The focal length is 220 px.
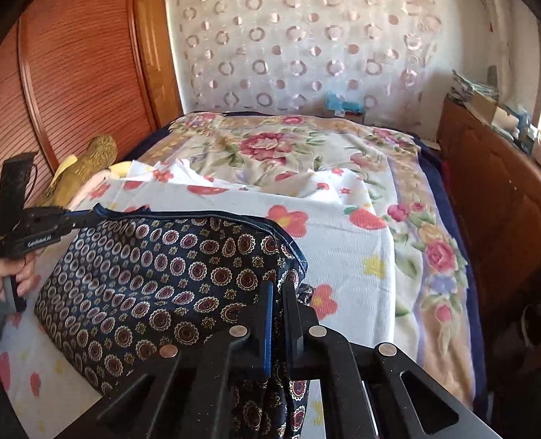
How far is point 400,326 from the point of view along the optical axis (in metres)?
0.410

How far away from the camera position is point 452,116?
1160 mm

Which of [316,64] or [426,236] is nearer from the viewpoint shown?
[426,236]

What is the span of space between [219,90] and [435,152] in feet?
6.250

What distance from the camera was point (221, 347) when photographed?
2.72 inches

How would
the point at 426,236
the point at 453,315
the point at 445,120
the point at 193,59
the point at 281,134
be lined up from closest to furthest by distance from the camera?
the point at 453,315 → the point at 426,236 → the point at 281,134 → the point at 445,120 → the point at 193,59

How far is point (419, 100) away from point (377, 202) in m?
1.370

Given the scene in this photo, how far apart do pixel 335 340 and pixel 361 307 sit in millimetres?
153

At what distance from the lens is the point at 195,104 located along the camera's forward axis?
1.931 metres

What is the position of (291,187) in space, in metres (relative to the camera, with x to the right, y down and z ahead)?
(0.068, -0.106, 0.749)

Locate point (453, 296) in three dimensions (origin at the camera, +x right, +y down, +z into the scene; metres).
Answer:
(0.481, 0.197, 0.429)

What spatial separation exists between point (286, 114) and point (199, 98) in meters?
0.853

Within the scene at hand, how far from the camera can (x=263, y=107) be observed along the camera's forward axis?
1.816 m

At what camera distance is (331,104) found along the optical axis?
1.542 m

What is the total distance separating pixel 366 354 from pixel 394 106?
192.7cm

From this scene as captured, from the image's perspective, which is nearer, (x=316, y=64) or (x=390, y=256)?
(x=390, y=256)

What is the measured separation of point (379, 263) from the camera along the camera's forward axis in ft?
0.773

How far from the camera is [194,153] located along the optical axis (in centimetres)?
101.8

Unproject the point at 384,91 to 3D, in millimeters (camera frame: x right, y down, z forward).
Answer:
(870, -1017, 1399)

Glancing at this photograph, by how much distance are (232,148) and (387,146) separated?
0.745 m

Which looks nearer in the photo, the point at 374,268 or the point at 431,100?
the point at 374,268

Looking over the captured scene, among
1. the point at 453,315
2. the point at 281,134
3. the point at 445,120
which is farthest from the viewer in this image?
the point at 445,120

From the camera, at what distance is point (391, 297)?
0.668ft
